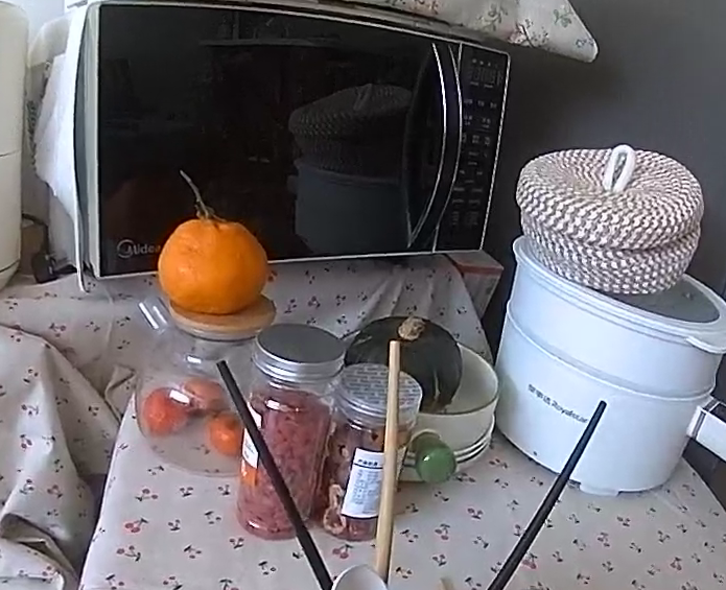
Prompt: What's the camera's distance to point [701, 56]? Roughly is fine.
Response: 0.65 metres.

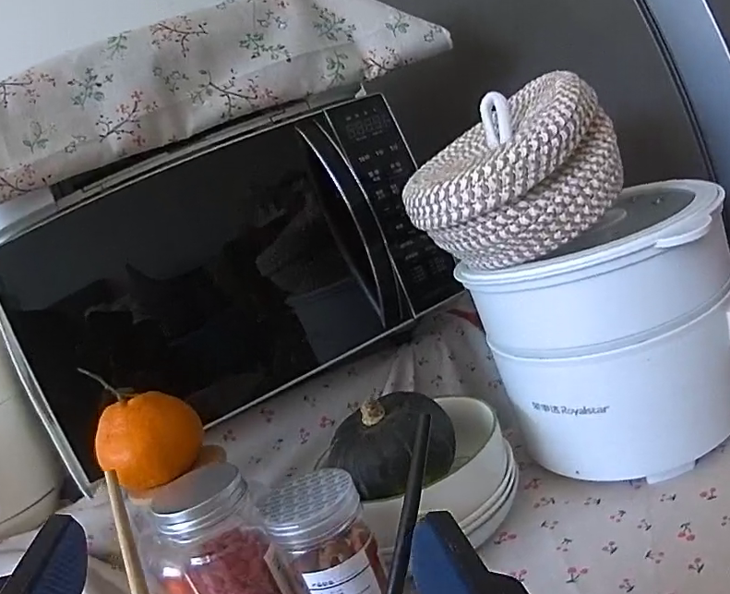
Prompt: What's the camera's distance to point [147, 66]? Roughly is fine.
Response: 0.48 metres.

